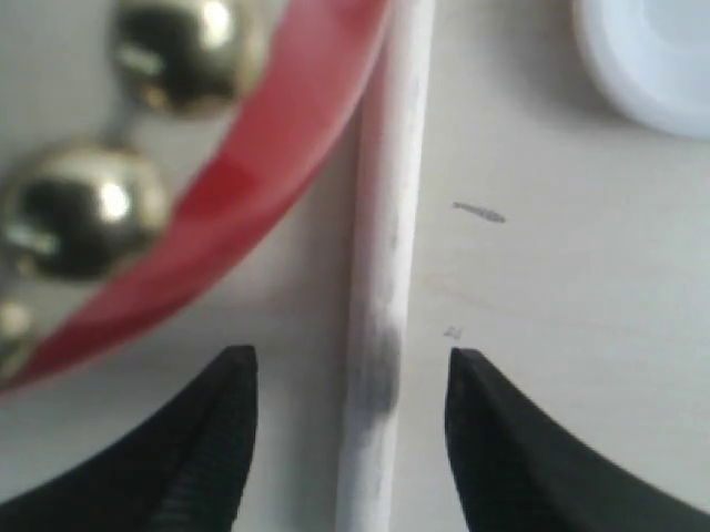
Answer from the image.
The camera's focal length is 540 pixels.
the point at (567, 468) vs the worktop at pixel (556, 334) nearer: point at (567, 468)
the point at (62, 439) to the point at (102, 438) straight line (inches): 0.4
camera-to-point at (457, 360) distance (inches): 4.3
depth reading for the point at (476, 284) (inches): 5.4
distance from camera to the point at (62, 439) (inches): 5.5
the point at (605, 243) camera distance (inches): 5.4
